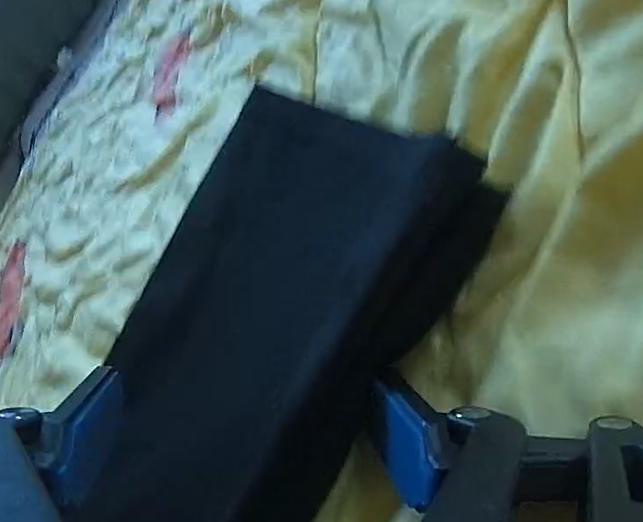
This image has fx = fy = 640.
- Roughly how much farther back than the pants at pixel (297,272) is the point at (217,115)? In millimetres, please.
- Approximately 143 mm
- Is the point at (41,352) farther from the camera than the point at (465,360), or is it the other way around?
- The point at (41,352)
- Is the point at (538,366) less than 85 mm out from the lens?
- No
